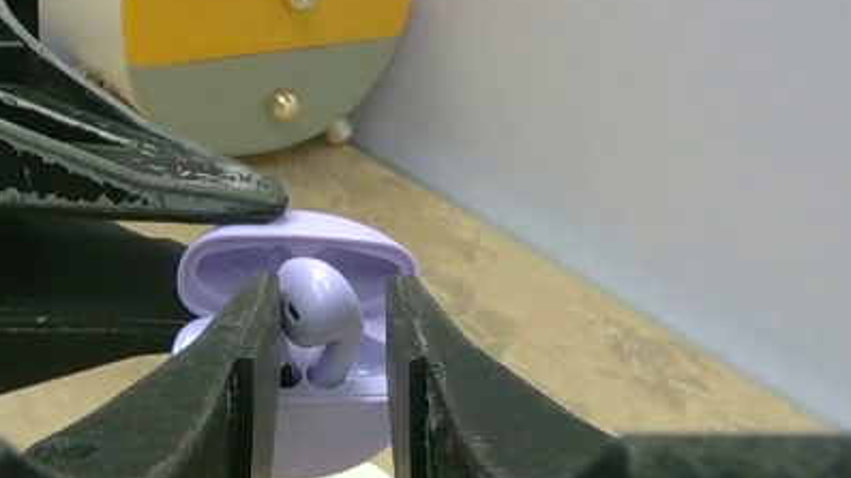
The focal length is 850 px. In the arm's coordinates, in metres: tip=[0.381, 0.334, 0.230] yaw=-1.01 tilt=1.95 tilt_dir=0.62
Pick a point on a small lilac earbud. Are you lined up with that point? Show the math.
Small lilac earbud: pixel (322, 314)
Spot straight below the gripper: (331, 305)
Offset right in the picture ≈ -0.002 m
Offset up in the picture ≈ -0.003 m
Picture right, in the arm's axes = (cos(yaw), sin(yaw)) = (cos(-1.01), sin(-1.01)) = (0.532, -0.847)
Picture up, in the arm's axes = (-sin(yaw), cos(yaw)) = (0.847, 0.532)
Move = offset right · picture right + offset up · picture up = -0.002 · (0.532, -0.847) + (-0.003) · (0.847, 0.532) = (-0.004, 0.000) m
New position = tip + move = (0.381, 0.334) + (-0.004, 0.000) = (0.377, 0.334) m
Distance to move = √((-0.004)² + 0.000²) = 0.004 m
Lined up (within 0.02 m)? 0.004 < 0.02, so yes
